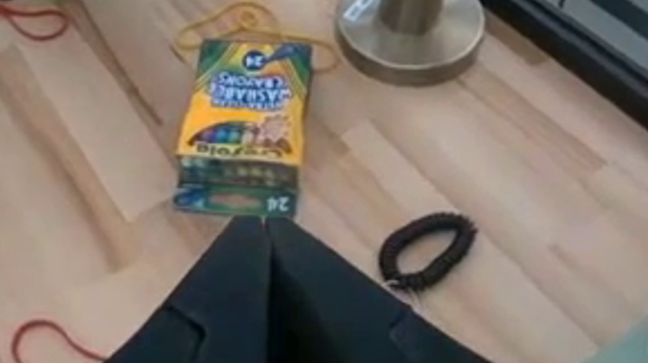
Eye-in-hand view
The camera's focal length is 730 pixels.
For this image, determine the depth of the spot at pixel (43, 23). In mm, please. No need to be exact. 500 mm
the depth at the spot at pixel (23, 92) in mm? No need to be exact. 461 mm
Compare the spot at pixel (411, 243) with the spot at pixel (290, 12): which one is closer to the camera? the spot at pixel (411, 243)
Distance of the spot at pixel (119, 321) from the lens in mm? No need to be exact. 377 mm
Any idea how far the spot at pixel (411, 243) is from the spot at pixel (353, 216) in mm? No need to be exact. 35 mm
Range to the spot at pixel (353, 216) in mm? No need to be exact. 422 mm
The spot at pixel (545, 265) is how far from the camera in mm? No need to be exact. 413 mm
